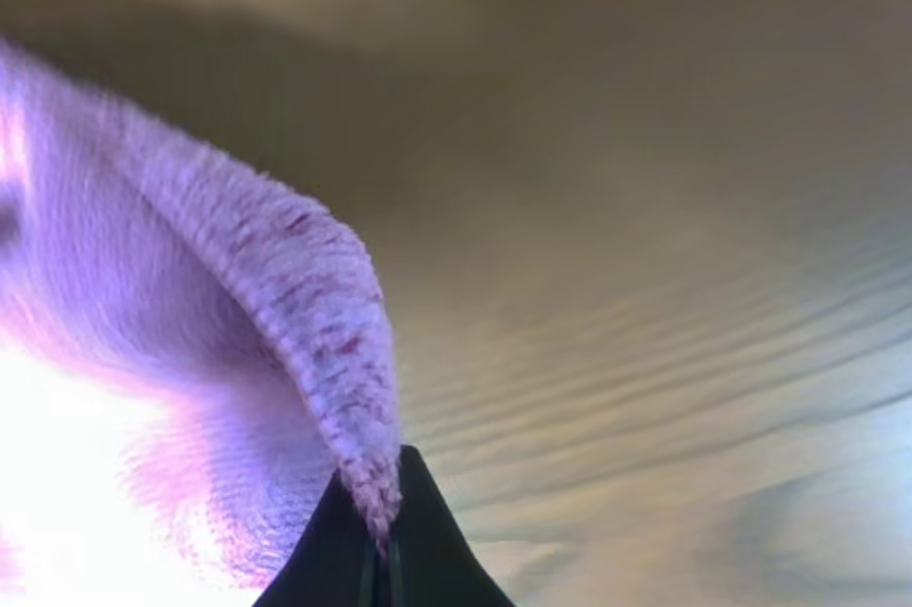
Operator: Would the tool's pointing direction hit within 5 centimetres of the cloth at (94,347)?
Robot: no
Operator: Determine the axial distance between the fingertips and the cloth. Measure in cm. Number only.
Robot: 8
